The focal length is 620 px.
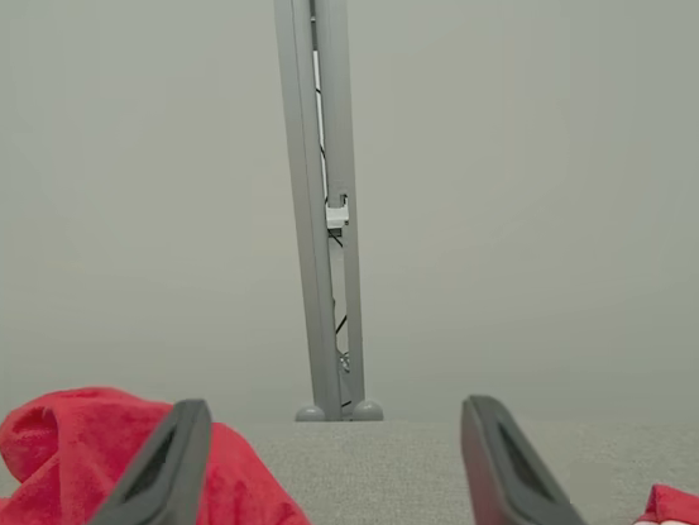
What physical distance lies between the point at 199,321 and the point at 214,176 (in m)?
0.179

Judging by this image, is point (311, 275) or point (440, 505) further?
point (311, 275)

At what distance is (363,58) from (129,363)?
46.1 centimetres

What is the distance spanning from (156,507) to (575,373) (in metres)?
0.742

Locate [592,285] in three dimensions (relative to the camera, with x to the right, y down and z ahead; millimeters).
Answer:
(273, 27, 722)

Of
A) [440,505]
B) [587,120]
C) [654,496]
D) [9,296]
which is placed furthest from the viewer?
[9,296]

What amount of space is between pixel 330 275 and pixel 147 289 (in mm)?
223

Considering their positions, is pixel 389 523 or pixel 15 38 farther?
pixel 15 38

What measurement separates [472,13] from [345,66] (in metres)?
0.138

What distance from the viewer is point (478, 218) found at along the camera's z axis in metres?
0.714

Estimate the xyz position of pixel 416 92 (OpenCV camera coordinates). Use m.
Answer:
(0.069, -0.179, 0.685)

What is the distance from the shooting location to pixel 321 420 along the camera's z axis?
0.785 m

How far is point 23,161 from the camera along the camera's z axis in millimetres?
718

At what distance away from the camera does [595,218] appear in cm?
70.2

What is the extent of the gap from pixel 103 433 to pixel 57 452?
1.7 centimetres

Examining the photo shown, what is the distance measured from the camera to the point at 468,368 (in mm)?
763

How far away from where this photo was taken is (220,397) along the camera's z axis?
0.780m

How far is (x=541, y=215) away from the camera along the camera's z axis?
70.7cm

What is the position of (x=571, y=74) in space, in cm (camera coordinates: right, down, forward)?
(22.7, -19.2, 66.8)

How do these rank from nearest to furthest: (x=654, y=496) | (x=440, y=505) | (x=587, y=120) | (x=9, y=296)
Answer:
(x=654, y=496)
(x=440, y=505)
(x=587, y=120)
(x=9, y=296)

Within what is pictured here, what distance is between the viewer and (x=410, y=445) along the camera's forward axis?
43.6 cm

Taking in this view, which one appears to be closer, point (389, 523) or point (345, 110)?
point (389, 523)

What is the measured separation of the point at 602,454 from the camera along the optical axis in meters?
0.416
